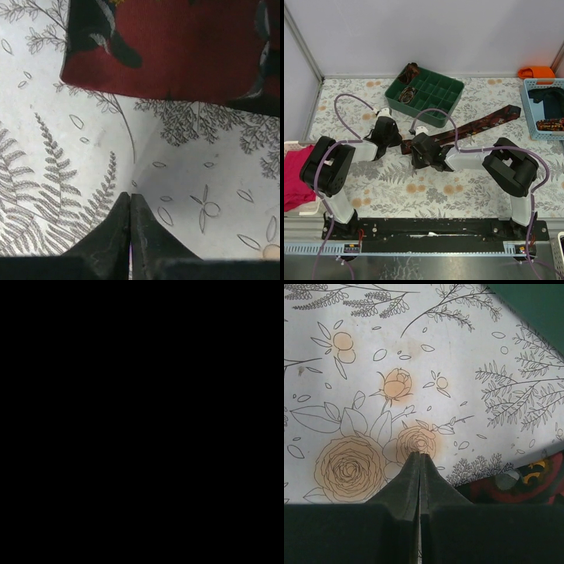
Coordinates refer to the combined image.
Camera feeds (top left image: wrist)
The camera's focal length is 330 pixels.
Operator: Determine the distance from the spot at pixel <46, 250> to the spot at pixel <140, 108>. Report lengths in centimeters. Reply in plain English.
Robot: The distance separating the spot at pixel <46, 250> and the spot at pixel <140, 108> is roughly 8.9 centimeters.
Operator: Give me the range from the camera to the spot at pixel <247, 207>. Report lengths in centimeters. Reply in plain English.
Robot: Seen from the camera, the spot at pixel <247, 207> lies at a depth of 13.7 centimeters.
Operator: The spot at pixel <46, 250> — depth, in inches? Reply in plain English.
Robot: From the viewpoint of this photo, the spot at pixel <46, 250> is 6.6 inches away.
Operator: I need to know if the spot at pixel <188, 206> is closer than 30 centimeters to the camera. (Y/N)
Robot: Y
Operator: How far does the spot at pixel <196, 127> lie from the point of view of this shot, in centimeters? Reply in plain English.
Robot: The spot at pixel <196, 127> is at a depth of 14.0 centimeters.
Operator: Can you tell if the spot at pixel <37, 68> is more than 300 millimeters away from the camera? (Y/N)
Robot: N
